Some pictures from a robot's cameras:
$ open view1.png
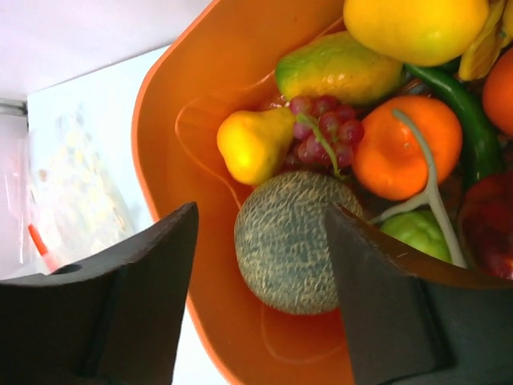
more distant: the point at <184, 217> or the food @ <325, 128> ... food @ <325, 128>
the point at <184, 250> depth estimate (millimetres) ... 121
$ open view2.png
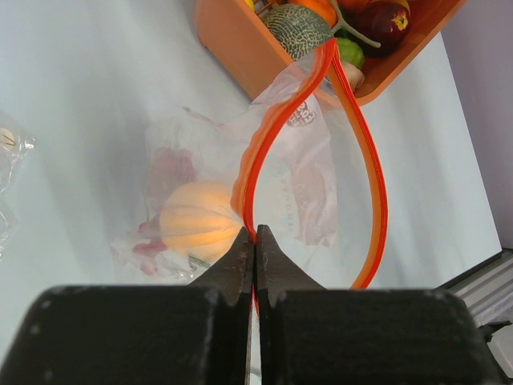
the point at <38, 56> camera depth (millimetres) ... 383
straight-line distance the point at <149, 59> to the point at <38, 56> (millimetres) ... 131
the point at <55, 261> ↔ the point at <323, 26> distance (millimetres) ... 434
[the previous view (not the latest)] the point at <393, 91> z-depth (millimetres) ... 253
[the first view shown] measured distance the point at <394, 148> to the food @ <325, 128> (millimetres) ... 55
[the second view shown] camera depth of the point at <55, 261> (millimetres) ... 374
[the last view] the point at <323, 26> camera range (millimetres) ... 384
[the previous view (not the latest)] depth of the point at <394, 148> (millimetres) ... 234
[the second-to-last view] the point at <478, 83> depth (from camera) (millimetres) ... 231
